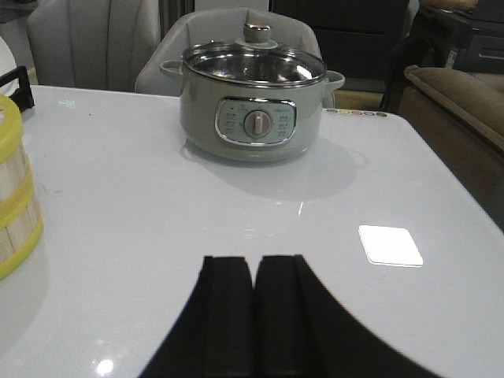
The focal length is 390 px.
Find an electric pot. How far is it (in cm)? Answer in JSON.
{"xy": [254, 90], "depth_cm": 55.2}
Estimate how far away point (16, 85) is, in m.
0.703
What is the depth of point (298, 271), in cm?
10.7
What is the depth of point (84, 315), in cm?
36.8
